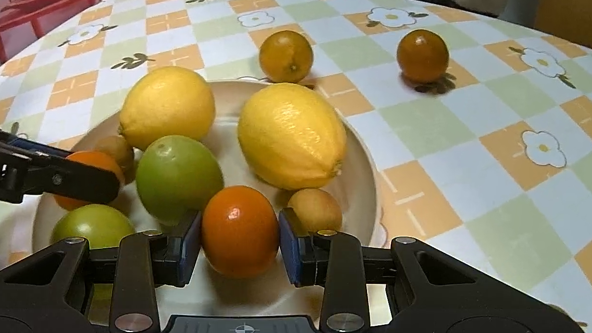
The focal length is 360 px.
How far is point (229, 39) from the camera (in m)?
0.370
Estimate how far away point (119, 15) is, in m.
0.484
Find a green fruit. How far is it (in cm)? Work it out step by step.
Pixel: (177, 173)
Opposite edges: (145, 208), (205, 148)
Span in the image = sqrt((205 - 145)^2 + (208 - 148)^2) = 85 px
True span ≈ 4.4 cm
Depth = focal length * true span / span in the image = 360 * 4.4 / 85 = 18.6 cm
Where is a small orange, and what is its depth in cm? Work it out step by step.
Pixel: (239, 228)
Opposite edges: (240, 185), (240, 277)
Span in the image = 277 - 185 = 92 px
True span ≈ 3.6 cm
Depth = focal length * true span / span in the image = 360 * 3.6 / 92 = 14.1 cm
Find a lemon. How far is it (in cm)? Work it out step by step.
Pixel: (172, 101)
Opposite edges: (119, 115), (213, 96)
Span in the image = sqrt((213 - 119)^2 + (115 - 96)^2) = 96 px
True span ≈ 6.0 cm
Depth = focal length * true span / span in the image = 360 * 6.0 / 96 = 22.5 cm
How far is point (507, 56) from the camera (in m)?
0.287
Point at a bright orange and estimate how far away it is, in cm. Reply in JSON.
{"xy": [421, 53], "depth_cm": 24.9}
